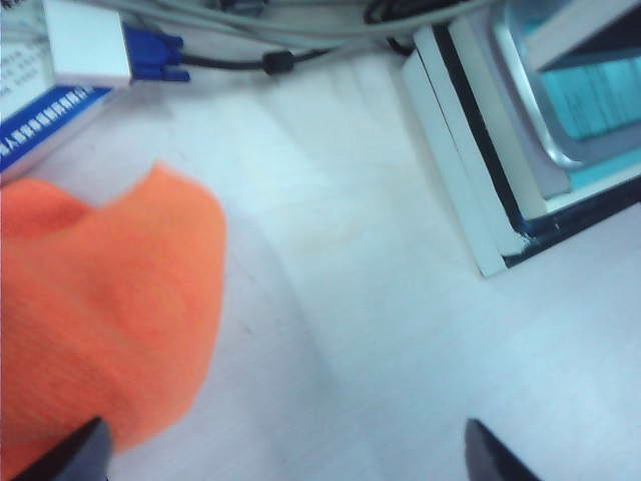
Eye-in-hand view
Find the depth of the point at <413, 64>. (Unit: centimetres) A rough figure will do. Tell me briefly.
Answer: The point at <413, 64> sits 41 cm from the camera.
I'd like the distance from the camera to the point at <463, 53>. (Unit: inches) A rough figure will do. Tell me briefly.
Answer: The point at <463, 53> appears at a camera distance of 15 in.
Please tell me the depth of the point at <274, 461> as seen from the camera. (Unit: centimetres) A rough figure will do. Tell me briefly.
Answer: The camera is separated from the point at <274, 461> by 29 cm.
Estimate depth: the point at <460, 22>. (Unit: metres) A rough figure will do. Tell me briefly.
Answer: The point at <460, 22> sits 0.38 m from the camera.
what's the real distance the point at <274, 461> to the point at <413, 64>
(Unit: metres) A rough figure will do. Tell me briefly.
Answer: The estimated distance from the point at <413, 64> to the point at <274, 461> is 0.34 m.
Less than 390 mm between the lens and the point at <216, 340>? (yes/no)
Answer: yes
